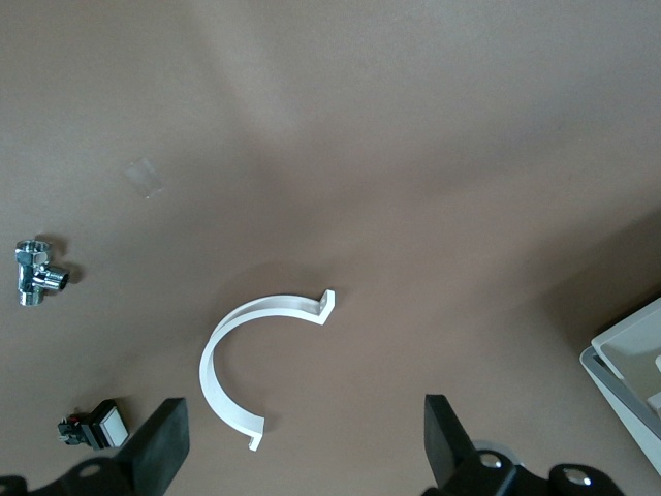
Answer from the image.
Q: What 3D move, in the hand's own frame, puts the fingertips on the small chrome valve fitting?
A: left by 9.8 inches, up by 1.2 inches, forward by 7.2 inches
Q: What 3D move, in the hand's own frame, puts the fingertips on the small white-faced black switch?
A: left by 8.9 inches, down by 5.2 inches, forward by 8.6 inches
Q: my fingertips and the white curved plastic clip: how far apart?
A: 10.8 inches
